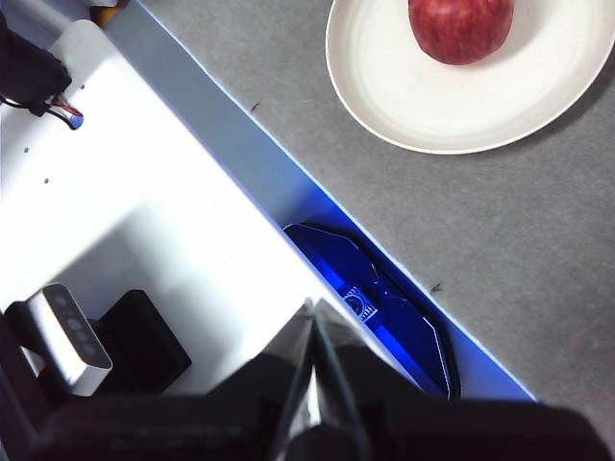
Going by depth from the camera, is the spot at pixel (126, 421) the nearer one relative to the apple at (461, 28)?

Yes

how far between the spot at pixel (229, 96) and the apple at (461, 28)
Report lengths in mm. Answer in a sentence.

I get 206 mm.

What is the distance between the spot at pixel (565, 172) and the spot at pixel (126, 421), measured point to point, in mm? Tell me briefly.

Looks like 317 mm.

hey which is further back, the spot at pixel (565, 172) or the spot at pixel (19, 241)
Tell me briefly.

Farther: the spot at pixel (19, 241)

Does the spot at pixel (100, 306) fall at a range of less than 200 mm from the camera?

No

